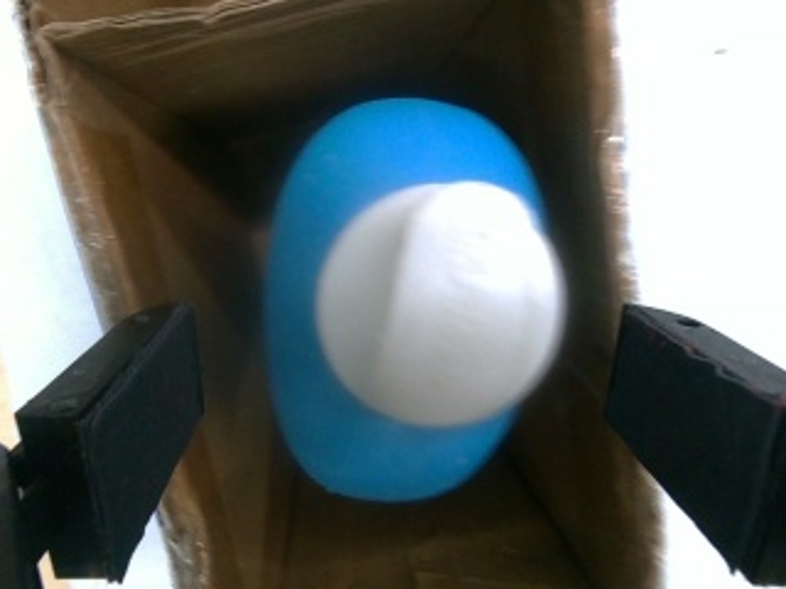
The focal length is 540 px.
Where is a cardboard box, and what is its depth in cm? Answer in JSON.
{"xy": [190, 87], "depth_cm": 14.8}
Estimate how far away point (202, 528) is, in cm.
10.7
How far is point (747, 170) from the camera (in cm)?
26.0
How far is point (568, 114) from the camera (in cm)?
11.1
